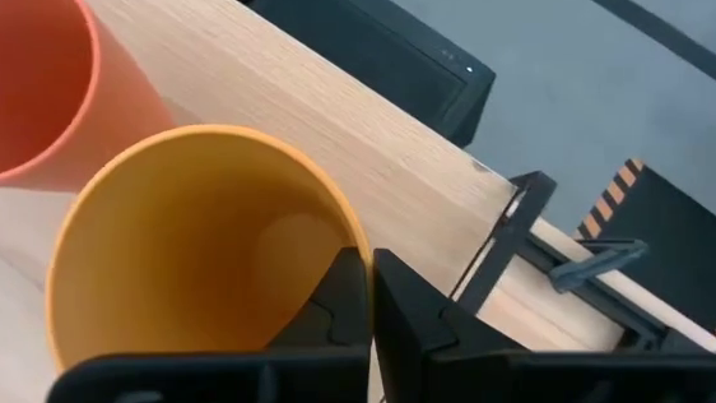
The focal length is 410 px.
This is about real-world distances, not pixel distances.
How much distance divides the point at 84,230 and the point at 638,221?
149.2 centimetres

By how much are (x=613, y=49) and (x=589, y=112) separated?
24.7 cm

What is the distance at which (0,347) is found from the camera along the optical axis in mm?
352

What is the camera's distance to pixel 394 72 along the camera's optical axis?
2.565ft

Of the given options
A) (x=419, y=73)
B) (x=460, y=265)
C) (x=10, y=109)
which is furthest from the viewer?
(x=419, y=73)

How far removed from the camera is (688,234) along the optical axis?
4.223 ft

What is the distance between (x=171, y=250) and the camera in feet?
0.47

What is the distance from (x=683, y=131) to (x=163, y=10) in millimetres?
1634

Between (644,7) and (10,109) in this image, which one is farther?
(644,7)

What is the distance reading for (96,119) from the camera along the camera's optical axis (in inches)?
5.28

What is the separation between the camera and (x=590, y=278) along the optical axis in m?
0.36

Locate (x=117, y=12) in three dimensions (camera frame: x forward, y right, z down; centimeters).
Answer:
(23.8, -14.5, -11.4)

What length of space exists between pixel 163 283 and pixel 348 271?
0.08 metres

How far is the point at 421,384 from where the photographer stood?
0.212 feet

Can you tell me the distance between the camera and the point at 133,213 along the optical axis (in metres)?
0.12

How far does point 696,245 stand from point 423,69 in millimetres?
1085

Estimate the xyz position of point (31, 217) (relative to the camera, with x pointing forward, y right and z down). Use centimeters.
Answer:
(36.7, -30.5, 1.5)

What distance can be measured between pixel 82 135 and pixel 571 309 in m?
0.40

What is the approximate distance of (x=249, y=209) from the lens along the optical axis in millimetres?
162

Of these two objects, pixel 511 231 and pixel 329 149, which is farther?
pixel 329 149

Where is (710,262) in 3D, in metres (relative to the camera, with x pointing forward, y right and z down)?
(1.279, 1.044, 0.179)

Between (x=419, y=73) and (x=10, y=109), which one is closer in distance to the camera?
(x=10, y=109)

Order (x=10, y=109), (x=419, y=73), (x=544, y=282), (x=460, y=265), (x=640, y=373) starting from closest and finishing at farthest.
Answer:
(x=640, y=373) < (x=10, y=109) < (x=460, y=265) < (x=544, y=282) < (x=419, y=73)
